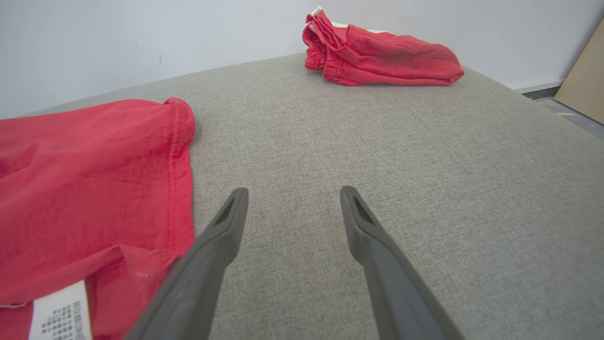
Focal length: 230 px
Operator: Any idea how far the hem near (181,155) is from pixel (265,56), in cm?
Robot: Around 42.8 centimetres.
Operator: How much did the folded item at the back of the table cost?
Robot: Can't tell from the photo.
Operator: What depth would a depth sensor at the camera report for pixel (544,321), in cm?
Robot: Around 10.4 centimetres.
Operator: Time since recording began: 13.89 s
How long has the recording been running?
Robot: The recording has been running for 13.89 s.
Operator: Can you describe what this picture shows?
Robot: Two pieces of red fabric lie on a grey surface near a pale wall, with two dark gripper fingers reaching in from the bottom edge.
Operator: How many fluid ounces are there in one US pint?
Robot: There are 16 US fluid ounces in one US pint.
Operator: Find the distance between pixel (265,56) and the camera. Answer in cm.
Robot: Around 53.8 centimetres.
